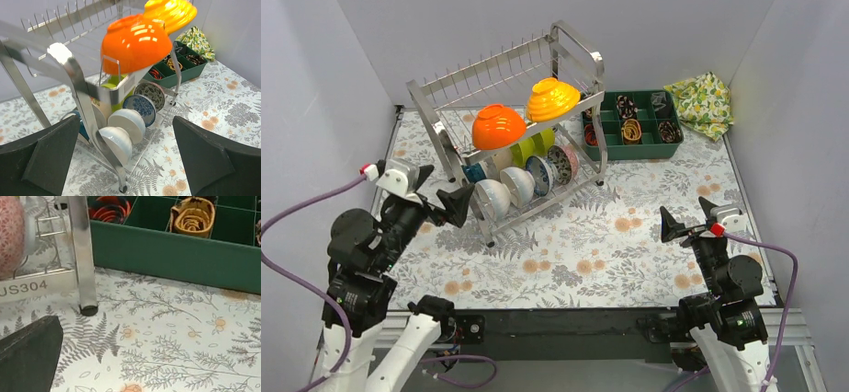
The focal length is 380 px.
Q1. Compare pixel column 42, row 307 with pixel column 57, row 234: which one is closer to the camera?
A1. pixel column 42, row 307

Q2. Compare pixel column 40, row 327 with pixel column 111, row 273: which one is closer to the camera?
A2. pixel column 40, row 327

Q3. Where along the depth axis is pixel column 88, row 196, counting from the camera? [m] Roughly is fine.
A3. 0.54

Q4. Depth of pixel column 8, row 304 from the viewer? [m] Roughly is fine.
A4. 0.50

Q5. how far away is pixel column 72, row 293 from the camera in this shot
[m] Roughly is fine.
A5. 0.52

